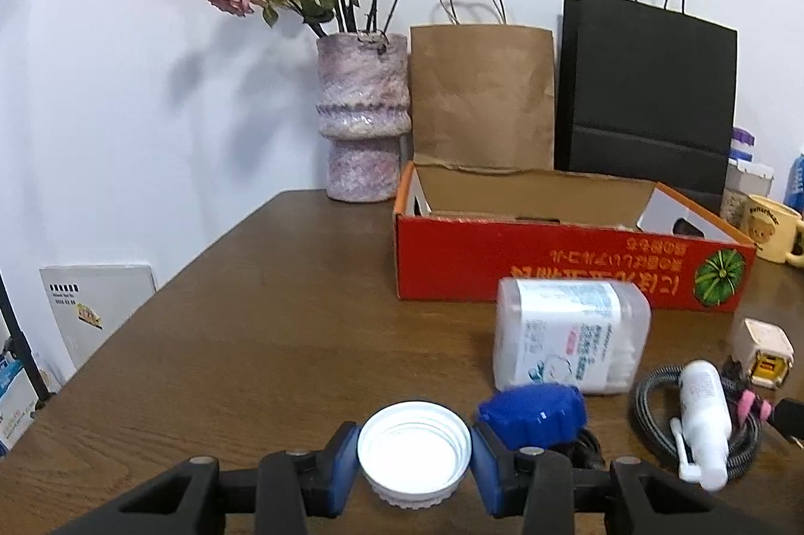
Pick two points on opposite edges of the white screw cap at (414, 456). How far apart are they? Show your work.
Real size ≈ 3.4 cm
Endpoints: (414, 401), (414, 509)
Apparent size = 509 - 401 = 108 px
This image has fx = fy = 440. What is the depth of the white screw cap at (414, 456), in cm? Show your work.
Distance from the camera = focal length · real size / apparent size = 440 · 3.4 / 108 = 13.9 cm
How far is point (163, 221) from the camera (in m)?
0.778
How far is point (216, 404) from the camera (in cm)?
24.9
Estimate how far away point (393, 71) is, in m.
0.523
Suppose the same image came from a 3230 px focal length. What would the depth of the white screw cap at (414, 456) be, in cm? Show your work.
Distance from the camera = focal length · real size / apparent size = 3230 · 3.4 / 108 = 101.7 cm
